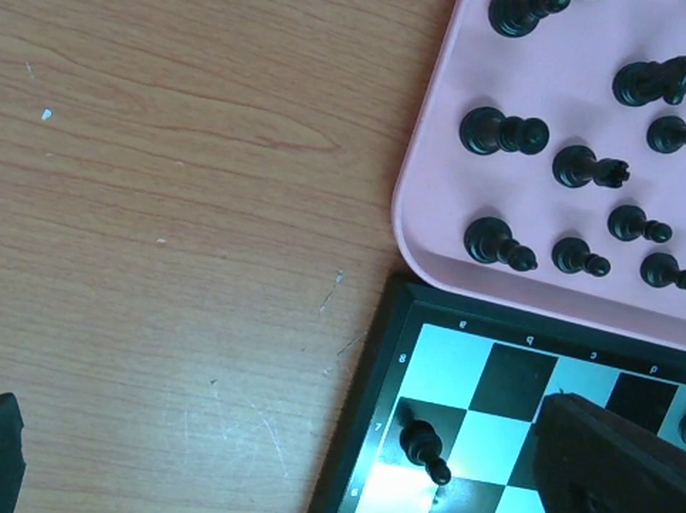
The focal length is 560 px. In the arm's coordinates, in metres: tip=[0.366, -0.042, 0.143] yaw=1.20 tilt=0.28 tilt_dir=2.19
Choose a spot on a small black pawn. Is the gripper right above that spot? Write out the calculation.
Small black pawn: pixel (518, 6)
Going straight down, the gripper lands at: (227, 250)
Error right in the image ~ 0.107 m
Error up in the image ~ 0.093 m
Image right, in the arm's axes = (cos(yaw), sin(yaw)) = (cos(1.20), sin(1.20)) = (0.362, 0.932)
Image up, in the arm's axes = (-sin(yaw), cos(yaw)) = (-0.932, 0.362)
Move = error right * image right + error up * image up = 0.107 * (0.362, 0.932) + 0.093 * (-0.932, 0.362) = (-0.048, 0.133) m
Target = tip + move = (0.366, -0.042) + (-0.048, 0.133) = (0.318, 0.091) m
Distance to move = sqrt((-0.048)**2 + 0.133**2) = 0.141 m
Lined up (within 0.02 m)? 0.141 >= 0.02, so no
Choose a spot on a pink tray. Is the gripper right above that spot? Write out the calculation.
Pink tray: pixel (551, 76)
Going straight down, the gripper lands at: (227, 250)
Error right in the image ~ 0.130 m
Error up in the image ~ 0.069 m
Image right, in the arm's axes = (cos(yaw), sin(yaw)) = (cos(1.20), sin(1.20)) = (0.362, 0.932)
Image up, in the arm's axes = (-sin(yaw), cos(yaw)) = (-0.932, 0.362)
Move = error right * image right + error up * image up = 0.130 * (0.362, 0.932) + 0.069 * (-0.932, 0.362) = (-0.017, 0.146) m
Target = tip + move = (0.366, -0.042) + (-0.017, 0.146) = (0.349, 0.104) m
Distance to move = sqrt((-0.017)**2 + 0.146**2) = 0.147 m
Lined up (within 0.02 m)? 0.147 >= 0.02, so no
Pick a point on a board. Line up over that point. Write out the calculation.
Board: pixel (471, 364)
Going straight down, the gripper lands at: (227, 250)
Error right in the image ~ 0.099 m
Error up in the image ~ -0.048 m
Image right, in the arm's axes = (cos(yaw), sin(yaw)) = (cos(1.20), sin(1.20)) = (0.362, 0.932)
Image up, in the arm's axes = (-sin(yaw), cos(yaw)) = (-0.932, 0.362)
Move = error right * image right + error up * image up = 0.099 * (0.362, 0.932) + (-0.048) * (-0.932, 0.362) = (0.081, 0.075) m
Target = tip + move = (0.366, -0.042) + (0.081, 0.075) = (0.447, 0.033) m
Distance to move = sqrt(0.081**2 + 0.075**2) = 0.110 m
Lined up to begin with (within 0.02 m)? 0.110 >= 0.02, so no
